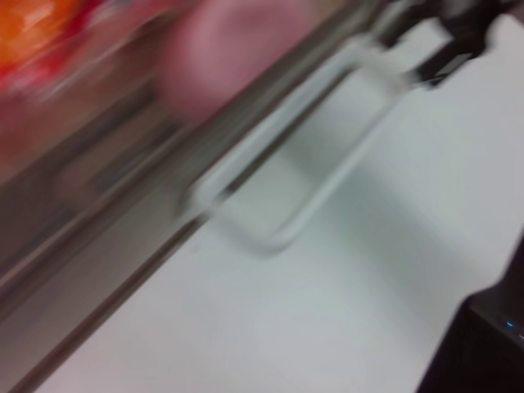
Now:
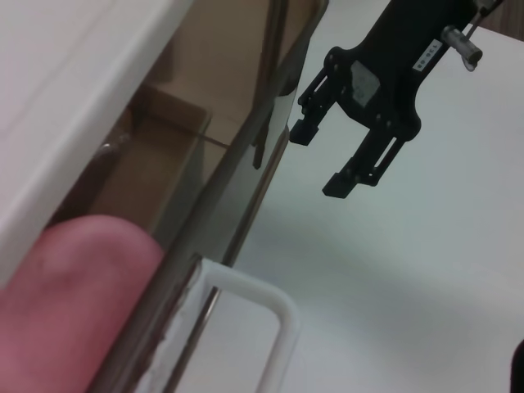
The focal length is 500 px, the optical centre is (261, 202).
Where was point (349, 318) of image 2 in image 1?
[325, 211]
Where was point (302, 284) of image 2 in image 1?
[295, 172]
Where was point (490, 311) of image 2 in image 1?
[445, 246]
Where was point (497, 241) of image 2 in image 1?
[471, 195]
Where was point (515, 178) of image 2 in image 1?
[504, 151]
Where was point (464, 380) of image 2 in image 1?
[404, 289]
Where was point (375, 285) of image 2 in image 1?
[356, 193]
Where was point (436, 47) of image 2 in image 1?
out of view
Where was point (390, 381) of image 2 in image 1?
[342, 268]
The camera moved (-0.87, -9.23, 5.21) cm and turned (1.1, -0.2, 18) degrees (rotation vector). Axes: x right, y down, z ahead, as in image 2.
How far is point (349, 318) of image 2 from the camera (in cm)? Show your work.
In image 1: (325, 211)
Lens distortion: small
Corrected for the turn = (325, 211) rotated by (-1.1, 0.2, -18) degrees = (328, 200)
Shift in y = 200 - 318 = -118 px
Pixels from centre = 200 - 202 = -2 px
Depth = (focal length × move down - pixels from centre × move ahead) / shift = (500 × (-9.23) - (-2) × 5.21) / (-118) = (-4615 - (-10.42)) / (-118) = -4604.58 / (-118) = 39.0 cm
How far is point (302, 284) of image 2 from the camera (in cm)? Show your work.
In image 1: (295, 172)
Lens distortion: small
Corrected for the turn = (295, 172) rotated by (-1.1, 0.2, -18) degrees = (287, 172)
Shift in y = 172 - 284 = -112 px
Pixels from centre = 172 - 202 = -30 px
Depth = (focal length × move down - pixels from centre × move ahead) / shift = (500 × (-9.23) - (-30) × 5.21) / (-112) = (-4615 - (-156.3)) / (-112) = -4458.7 / (-112) = 39.8 cm
